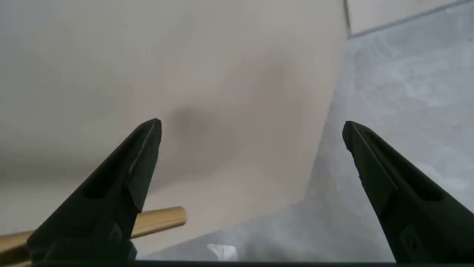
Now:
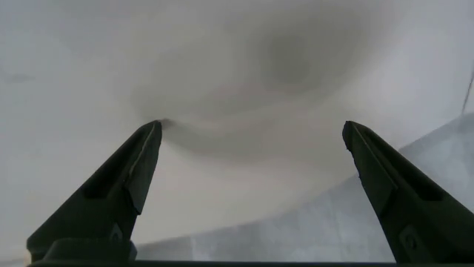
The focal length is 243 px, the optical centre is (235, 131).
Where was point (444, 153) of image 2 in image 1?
[343, 74]
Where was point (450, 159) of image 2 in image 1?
[346, 78]
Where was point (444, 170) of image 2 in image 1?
[342, 87]
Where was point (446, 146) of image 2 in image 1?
[346, 70]
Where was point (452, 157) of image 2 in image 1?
[348, 77]
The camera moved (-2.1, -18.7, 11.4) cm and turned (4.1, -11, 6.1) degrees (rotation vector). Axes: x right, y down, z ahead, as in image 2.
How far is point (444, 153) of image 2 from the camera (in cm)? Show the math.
Match in image 1: (343, 74)
Lens distortion: small
With the camera's turn undone = (343, 74) rotated by (-4.1, 11, -6.1) degrees = (396, 72)
Shift in y = 72 - 153 = -81 px
Pixels from centre = 72 - 131 = -59 px
Depth = (focal length * move down - pixels from centre * move ahead) / shift = (243 * (-18.7) - (-59) * 11.4) / (-81) = (-4544.1 - (-672.6)) / (-81) = -3871.5 / (-81) = 47.8 cm
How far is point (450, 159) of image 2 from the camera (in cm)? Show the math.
Match in image 1: (346, 78)
Lens distortion: small
With the camera's turn undone = (346, 78) rotated by (-4.1, 11, -6.1) degrees = (400, 76)
Shift in y = 76 - 159 = -83 px
Pixels from centre = 76 - 131 = -55 px
Depth = (focal length * move down - pixels from centre * move ahead) / shift = (243 * (-18.7) - (-55) * 11.4) / (-83) = (-4544.1 - (-627)) / (-83) = -3917.1 / (-83) = 47.2 cm
